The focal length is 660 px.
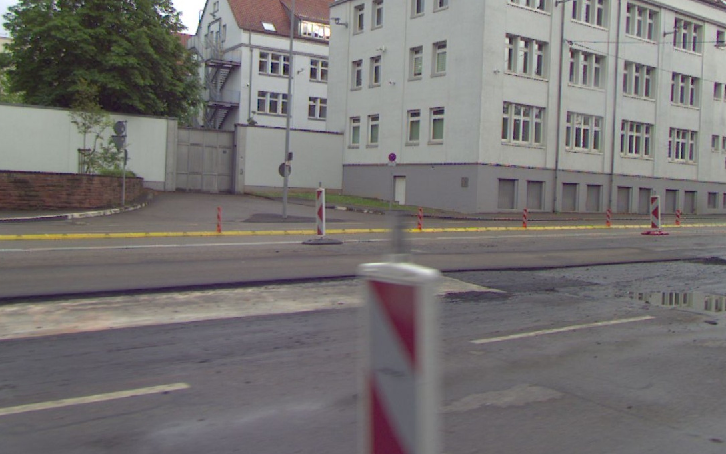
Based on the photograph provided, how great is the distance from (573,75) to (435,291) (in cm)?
3605

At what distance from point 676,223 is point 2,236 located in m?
23.2

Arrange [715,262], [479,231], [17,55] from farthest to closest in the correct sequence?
[17,55], [479,231], [715,262]

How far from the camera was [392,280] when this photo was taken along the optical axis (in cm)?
1007

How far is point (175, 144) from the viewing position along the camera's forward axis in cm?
3992

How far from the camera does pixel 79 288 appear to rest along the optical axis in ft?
26.4

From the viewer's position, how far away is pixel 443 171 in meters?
38.6

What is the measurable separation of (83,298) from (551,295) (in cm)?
611

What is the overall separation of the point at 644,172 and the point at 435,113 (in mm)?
16837

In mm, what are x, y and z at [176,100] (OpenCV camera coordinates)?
(-13186, -8577, 44799)

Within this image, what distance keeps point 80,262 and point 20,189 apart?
16994mm

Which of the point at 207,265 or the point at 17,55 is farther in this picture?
the point at 17,55

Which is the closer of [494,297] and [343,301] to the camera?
[343,301]

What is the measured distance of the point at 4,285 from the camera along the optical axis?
779cm

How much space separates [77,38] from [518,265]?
31357mm

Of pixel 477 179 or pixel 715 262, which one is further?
pixel 477 179

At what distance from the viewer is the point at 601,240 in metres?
18.2

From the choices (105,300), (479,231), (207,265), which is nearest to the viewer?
(105,300)

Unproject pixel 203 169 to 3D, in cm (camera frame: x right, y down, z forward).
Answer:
(-1024, -356, 4106)

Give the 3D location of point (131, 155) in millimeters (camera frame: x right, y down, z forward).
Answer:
(-13879, -4090, 37916)

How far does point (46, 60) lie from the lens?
37.2 m

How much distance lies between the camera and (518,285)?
1023 centimetres

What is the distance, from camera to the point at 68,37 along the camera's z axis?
35.3m
